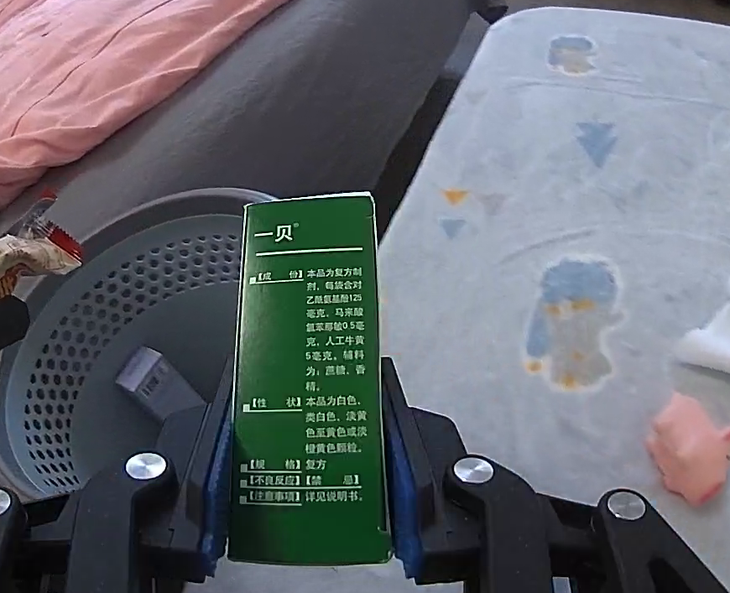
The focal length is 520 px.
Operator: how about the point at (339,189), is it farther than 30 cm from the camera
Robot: yes
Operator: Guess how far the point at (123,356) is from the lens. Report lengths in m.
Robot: Close to 0.424 m.
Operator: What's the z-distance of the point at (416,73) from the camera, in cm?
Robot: Estimated at 82.1 cm.
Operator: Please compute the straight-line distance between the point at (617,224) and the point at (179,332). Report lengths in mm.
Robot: Roughly 371 mm.
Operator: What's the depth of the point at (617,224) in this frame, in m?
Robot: I'd estimate 0.290 m.
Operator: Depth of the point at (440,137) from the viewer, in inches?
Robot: 14.9 in or so.
